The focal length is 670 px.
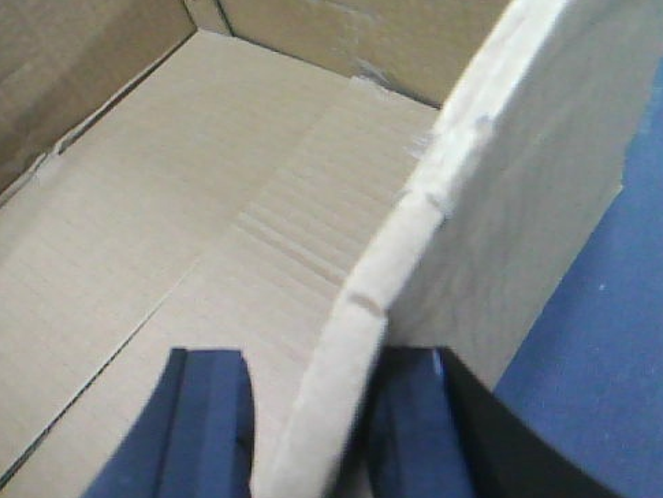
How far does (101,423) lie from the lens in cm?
30.4

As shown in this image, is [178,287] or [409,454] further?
[178,287]

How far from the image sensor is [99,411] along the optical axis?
307mm

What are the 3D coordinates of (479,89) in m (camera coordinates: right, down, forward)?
(0.021, -0.023, 0.098)

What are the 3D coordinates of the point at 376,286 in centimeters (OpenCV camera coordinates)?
(0.6, 0.5, 9.4)

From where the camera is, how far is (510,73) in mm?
98

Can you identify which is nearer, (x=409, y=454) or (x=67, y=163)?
(x=409, y=454)

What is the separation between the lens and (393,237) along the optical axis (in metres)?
0.095

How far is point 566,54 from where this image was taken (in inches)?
4.52

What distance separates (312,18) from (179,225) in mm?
133

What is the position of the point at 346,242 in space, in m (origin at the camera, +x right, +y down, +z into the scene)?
(0.007, -0.003, 0.325)

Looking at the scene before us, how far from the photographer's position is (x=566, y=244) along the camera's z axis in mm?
298

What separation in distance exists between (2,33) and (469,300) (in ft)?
1.000

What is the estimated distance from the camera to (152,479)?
3.13 inches

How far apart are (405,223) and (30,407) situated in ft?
0.907

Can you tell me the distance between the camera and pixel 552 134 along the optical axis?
136mm

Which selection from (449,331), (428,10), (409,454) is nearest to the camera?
(409,454)

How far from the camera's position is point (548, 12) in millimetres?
100

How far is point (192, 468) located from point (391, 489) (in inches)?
0.95

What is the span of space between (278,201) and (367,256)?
10.12 inches

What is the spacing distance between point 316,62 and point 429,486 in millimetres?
342

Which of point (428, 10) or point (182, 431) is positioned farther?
point (428, 10)

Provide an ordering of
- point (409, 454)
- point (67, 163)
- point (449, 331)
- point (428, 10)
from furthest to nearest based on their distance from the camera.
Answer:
1. point (67, 163)
2. point (428, 10)
3. point (449, 331)
4. point (409, 454)
